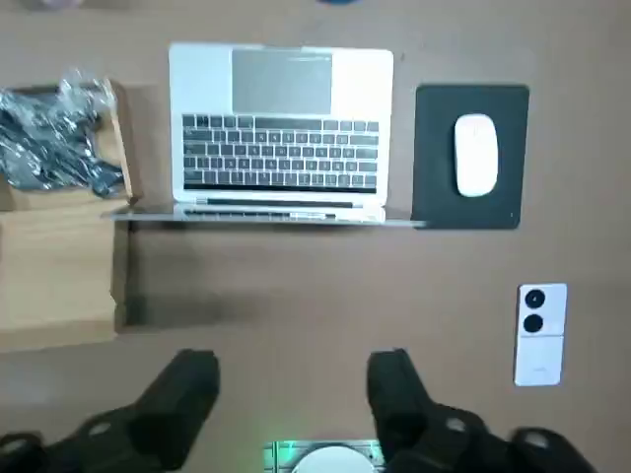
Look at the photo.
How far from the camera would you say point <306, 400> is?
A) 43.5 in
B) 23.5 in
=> B)
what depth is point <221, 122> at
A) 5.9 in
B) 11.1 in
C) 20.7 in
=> C)
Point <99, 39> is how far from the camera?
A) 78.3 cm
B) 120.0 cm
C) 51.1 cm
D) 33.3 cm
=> C)
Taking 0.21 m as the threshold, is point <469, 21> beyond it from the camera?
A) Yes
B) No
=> A)
